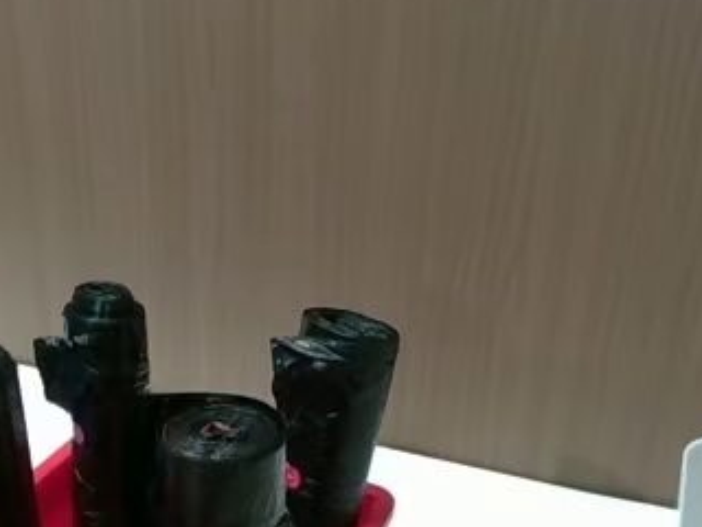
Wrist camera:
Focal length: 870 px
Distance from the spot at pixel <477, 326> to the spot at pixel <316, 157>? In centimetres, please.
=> approx. 15.0 cm
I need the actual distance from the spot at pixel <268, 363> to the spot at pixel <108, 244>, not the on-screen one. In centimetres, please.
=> approx. 14.9 cm
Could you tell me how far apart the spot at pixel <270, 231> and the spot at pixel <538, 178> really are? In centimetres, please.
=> approx. 18.1 cm
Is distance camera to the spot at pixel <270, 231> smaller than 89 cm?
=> yes
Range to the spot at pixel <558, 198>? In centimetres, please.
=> approx. 52.4 cm
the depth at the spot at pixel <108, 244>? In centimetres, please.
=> approx. 63.8 cm
